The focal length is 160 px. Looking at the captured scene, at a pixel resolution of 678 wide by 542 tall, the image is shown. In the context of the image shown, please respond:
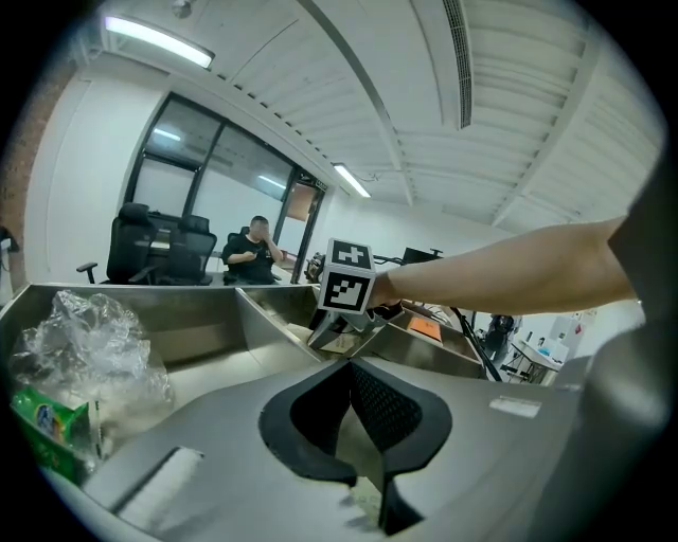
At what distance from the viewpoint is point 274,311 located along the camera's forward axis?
1.131ft

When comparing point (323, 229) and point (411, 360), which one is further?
point (323, 229)

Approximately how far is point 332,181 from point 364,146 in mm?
1374

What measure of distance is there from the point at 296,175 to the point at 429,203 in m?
2.974

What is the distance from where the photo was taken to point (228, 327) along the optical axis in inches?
9.54

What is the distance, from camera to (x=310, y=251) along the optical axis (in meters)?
3.744

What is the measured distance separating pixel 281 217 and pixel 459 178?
10.717 ft

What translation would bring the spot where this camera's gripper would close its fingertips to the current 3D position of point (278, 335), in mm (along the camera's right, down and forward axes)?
(-87, 25, 76)

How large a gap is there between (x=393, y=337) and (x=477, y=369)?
17.4 cm

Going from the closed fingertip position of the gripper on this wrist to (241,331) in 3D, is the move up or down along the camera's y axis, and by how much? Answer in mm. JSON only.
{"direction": "down", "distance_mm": 54}

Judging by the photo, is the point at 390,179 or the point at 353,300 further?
the point at 390,179

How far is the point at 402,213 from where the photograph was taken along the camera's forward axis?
3468 millimetres

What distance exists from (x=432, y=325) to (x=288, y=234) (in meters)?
3.475

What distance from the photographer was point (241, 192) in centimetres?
227.7

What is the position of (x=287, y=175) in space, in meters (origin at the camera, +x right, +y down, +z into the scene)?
(-1.061, -1.954, 2.826)

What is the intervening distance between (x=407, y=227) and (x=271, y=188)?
9.711ft

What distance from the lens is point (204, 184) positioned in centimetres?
177.1

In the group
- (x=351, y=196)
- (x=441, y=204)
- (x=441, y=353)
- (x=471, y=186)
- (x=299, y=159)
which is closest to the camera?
(x=441, y=353)

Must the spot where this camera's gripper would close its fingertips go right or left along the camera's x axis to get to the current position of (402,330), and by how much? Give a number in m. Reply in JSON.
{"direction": "right", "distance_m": 0.112}

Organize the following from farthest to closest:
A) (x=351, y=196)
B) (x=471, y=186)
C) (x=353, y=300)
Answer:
(x=351, y=196), (x=471, y=186), (x=353, y=300)

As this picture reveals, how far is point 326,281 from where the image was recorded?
7.47 inches

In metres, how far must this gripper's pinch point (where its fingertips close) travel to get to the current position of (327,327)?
0.144

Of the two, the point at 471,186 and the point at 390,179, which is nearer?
the point at 471,186

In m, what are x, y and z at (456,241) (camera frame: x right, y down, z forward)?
(2.437, -0.649, 2.924)

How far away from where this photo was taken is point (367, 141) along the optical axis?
197.1 cm

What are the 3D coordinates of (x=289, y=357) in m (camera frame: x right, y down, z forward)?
(-0.062, 0.104, 0.178)

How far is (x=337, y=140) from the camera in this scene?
2130 mm
